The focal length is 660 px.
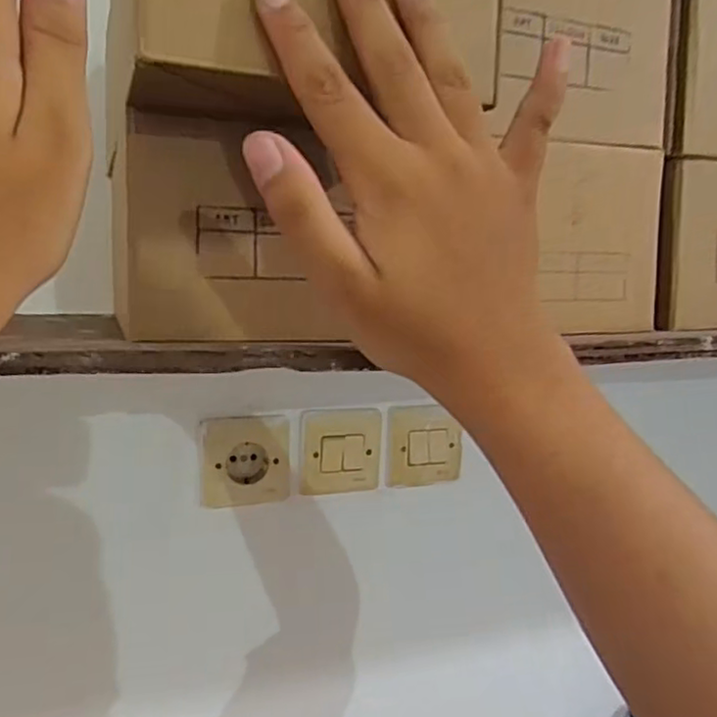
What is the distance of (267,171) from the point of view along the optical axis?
0.210m

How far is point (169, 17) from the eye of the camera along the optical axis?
0.702ft

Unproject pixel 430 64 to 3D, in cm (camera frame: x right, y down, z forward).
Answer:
(2.5, -10.4, 23.6)

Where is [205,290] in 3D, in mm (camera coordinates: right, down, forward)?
(-67, -30, 285)

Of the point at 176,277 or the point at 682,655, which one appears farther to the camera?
the point at 176,277

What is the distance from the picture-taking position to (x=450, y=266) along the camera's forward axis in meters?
0.223

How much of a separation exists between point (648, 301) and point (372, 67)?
22.8 centimetres

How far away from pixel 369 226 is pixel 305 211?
0.075 feet

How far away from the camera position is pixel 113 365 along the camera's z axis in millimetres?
226

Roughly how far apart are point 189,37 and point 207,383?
0.399 meters

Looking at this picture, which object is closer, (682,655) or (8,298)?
(8,298)

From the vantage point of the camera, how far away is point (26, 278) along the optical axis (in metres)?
0.193

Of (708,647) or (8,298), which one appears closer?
(8,298)

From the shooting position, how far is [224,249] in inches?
11.35

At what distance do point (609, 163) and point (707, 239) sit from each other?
8.2 centimetres

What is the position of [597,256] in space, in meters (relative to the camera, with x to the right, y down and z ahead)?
(0.127, -0.054, 0.359)

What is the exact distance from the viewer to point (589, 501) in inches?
8.78

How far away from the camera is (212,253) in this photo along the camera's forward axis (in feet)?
0.940

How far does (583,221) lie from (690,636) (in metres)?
0.210

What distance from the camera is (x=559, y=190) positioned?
1.145 ft

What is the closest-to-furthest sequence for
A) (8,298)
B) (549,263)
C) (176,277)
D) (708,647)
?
(8,298), (708,647), (176,277), (549,263)

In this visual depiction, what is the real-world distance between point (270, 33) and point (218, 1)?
0.021m

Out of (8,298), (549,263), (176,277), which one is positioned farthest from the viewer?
(549,263)
